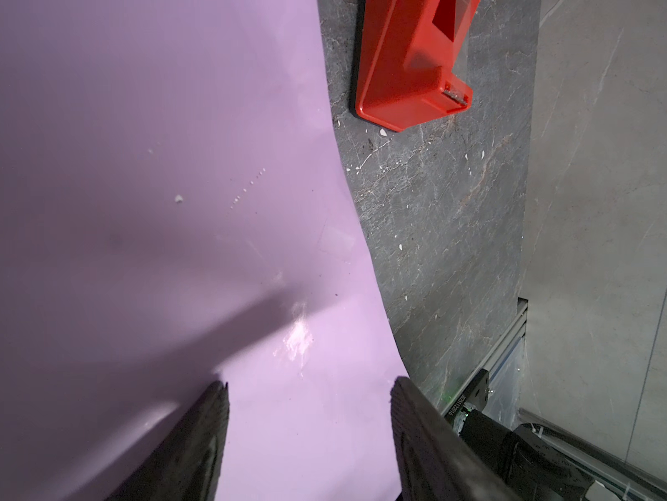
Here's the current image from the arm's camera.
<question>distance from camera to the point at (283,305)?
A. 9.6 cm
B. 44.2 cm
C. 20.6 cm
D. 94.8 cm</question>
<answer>A</answer>
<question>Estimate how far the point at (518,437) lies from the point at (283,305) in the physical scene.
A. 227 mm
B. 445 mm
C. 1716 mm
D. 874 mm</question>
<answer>B</answer>
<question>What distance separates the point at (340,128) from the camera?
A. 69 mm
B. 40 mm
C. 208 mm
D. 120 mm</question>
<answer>C</answer>
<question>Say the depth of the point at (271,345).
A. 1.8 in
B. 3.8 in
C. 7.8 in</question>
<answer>B</answer>
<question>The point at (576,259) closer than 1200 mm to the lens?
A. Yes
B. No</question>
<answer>A</answer>
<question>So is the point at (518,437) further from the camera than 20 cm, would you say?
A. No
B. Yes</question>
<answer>B</answer>
